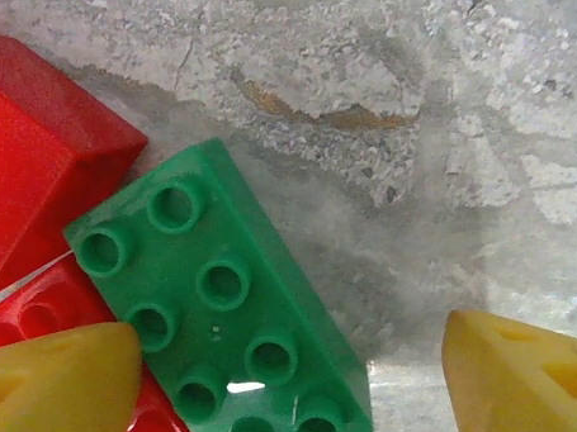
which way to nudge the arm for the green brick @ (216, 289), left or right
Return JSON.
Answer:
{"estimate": "left"}
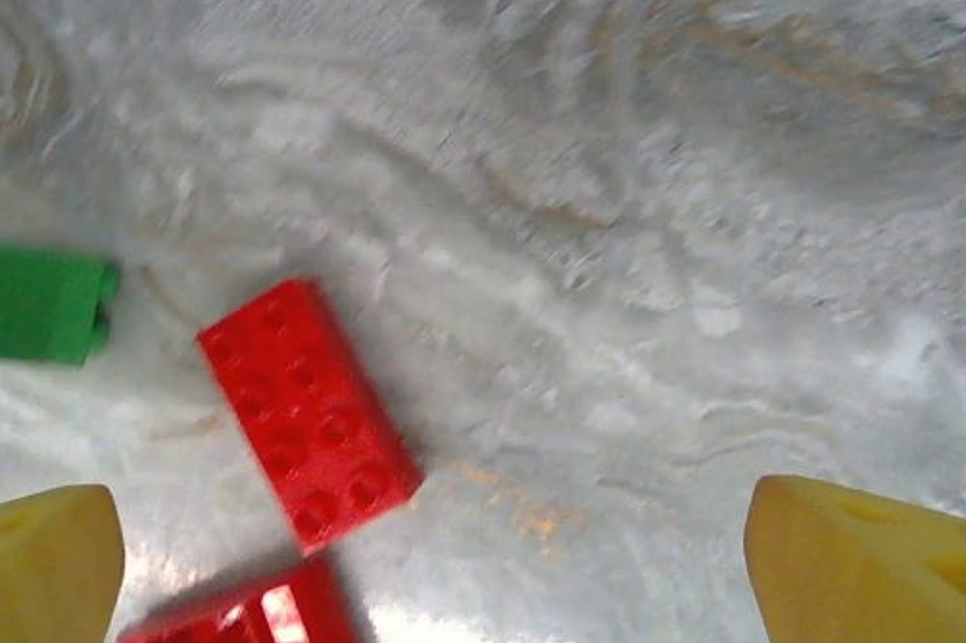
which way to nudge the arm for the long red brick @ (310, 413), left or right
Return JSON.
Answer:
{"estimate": "left"}
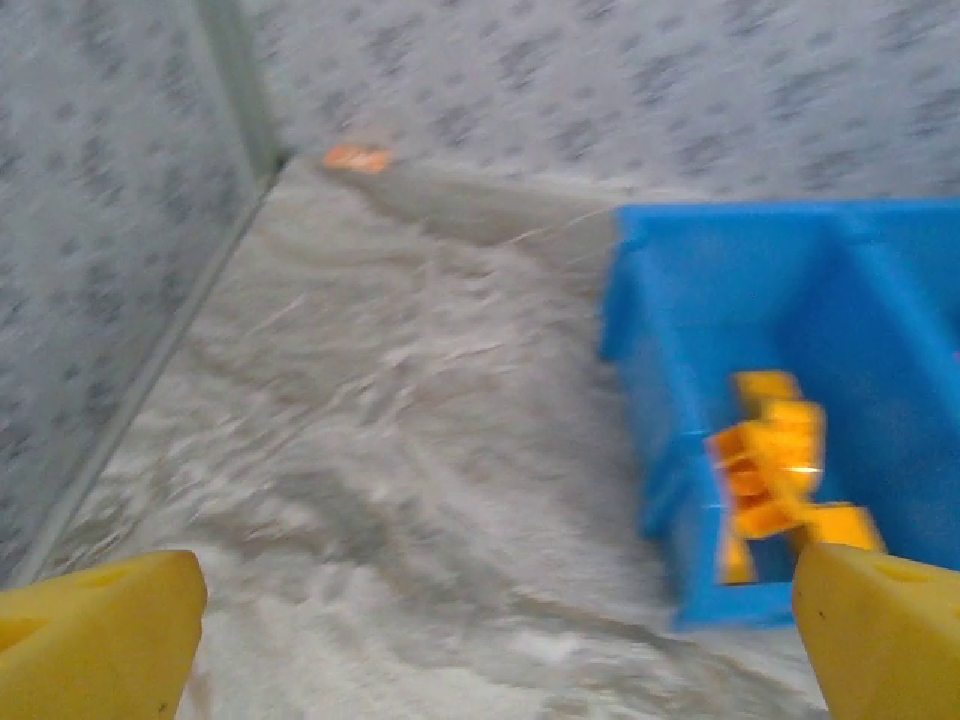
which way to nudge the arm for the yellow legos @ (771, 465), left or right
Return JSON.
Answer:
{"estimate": "right"}
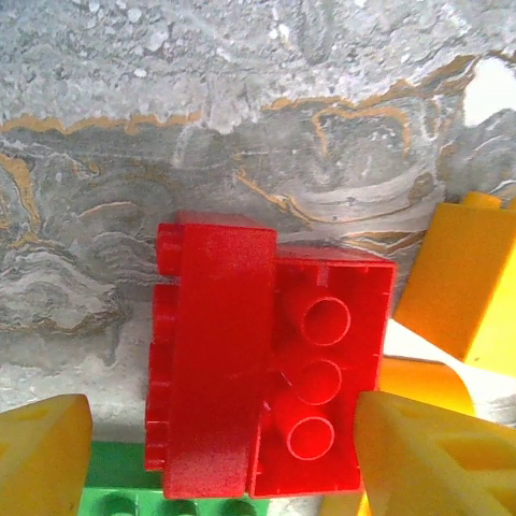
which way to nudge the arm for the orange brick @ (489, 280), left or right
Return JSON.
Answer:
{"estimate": "right"}
